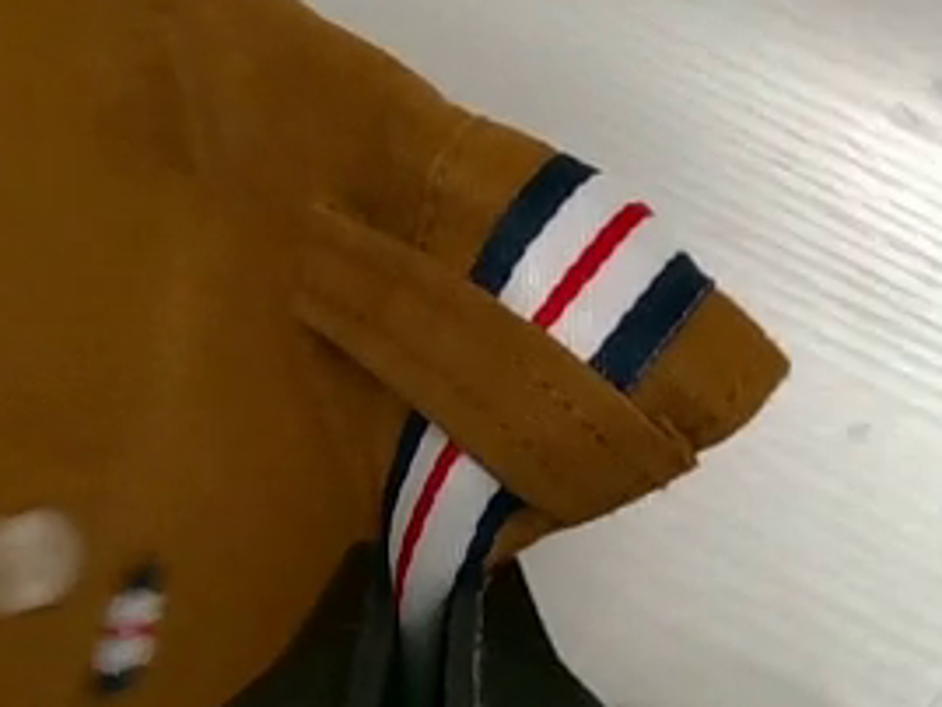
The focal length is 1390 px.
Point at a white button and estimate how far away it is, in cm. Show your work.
Pixel: (29, 558)
Edges: (28, 512), (28, 610)
Size in pixels = 610 - 512 = 98 px
Real size: about 1.5 cm
Depth = focal length * real size / size in pixels = 1390 * 1.5 / 98 = 21.3 cm
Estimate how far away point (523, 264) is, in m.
0.135
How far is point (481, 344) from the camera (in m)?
0.135
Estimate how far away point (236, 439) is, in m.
0.208
